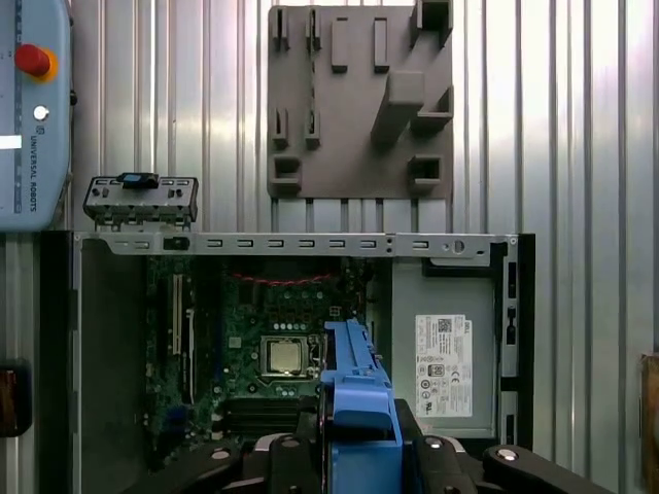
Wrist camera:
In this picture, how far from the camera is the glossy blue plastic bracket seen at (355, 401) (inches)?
Around 4.7 inches.

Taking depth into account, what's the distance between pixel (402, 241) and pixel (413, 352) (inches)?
Just about 3.4 inches.

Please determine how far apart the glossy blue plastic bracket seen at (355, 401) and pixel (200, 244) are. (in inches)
Somewhere around 8.1 inches.

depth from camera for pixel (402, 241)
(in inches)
It's 11.4 inches away.

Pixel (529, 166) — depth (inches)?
Roughly 18.2 inches.

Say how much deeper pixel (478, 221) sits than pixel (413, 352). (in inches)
Depth difference is 6.2 inches.

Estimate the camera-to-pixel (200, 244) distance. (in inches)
It's 11.5 inches away.

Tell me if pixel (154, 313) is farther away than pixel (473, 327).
Yes

